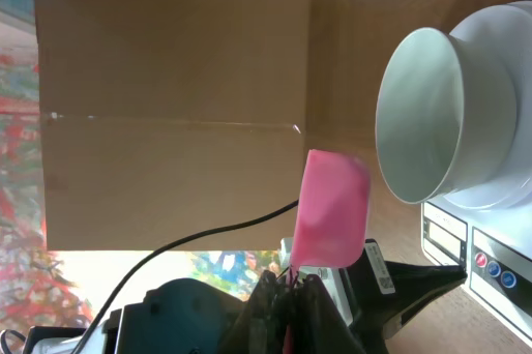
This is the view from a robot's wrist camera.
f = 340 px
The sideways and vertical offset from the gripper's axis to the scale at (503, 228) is 14.3 cm right and 6.4 cm down.
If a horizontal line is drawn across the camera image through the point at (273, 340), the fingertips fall above it.
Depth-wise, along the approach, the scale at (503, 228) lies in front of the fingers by 12.3 cm.
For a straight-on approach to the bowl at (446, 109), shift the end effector 11.7 cm right and 0.3 cm up.
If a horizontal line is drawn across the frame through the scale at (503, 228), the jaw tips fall below it.
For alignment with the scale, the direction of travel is right.
